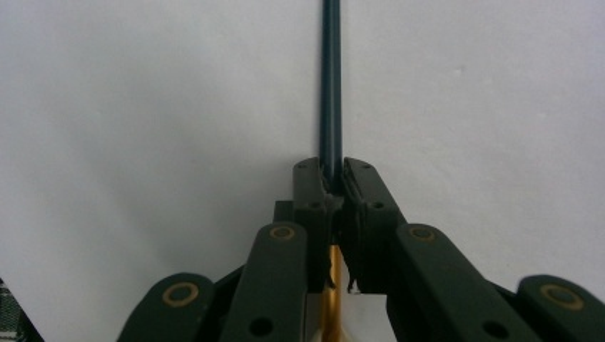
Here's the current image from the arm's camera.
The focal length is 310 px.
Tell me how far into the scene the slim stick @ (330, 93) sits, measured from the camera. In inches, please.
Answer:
4.3 inches
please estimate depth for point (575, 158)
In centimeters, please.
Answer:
10.9 centimeters
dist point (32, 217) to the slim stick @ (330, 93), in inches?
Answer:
4.7 inches
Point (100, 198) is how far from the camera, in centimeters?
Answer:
11.3 centimeters
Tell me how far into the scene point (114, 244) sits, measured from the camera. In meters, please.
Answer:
0.113 meters
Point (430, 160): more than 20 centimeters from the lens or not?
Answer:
No
